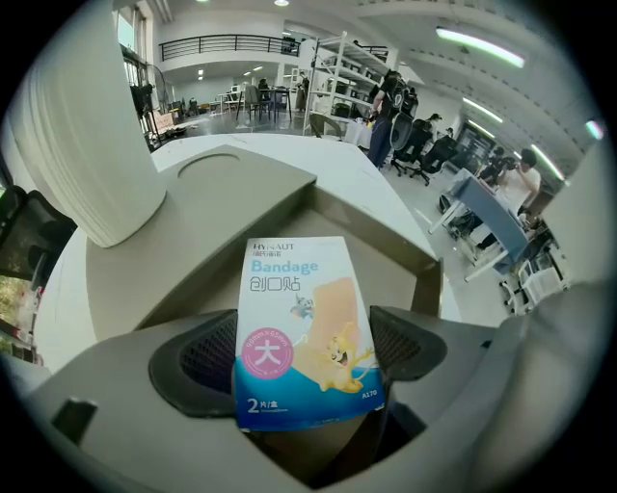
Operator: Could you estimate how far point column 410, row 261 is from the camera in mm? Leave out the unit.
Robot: 139
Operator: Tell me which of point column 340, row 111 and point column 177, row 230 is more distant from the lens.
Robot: point column 340, row 111
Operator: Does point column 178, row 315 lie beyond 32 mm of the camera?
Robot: Yes
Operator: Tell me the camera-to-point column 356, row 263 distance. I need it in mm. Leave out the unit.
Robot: 138
